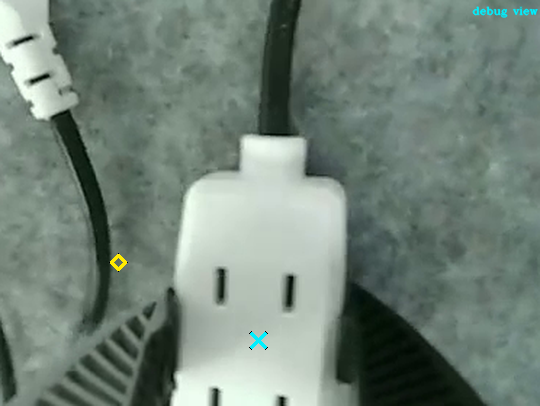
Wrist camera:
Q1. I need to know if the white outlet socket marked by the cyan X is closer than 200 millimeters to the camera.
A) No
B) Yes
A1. B

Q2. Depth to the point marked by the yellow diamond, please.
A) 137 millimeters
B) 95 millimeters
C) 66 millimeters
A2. A

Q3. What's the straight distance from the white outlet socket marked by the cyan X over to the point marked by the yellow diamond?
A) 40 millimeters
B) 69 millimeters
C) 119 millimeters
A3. A

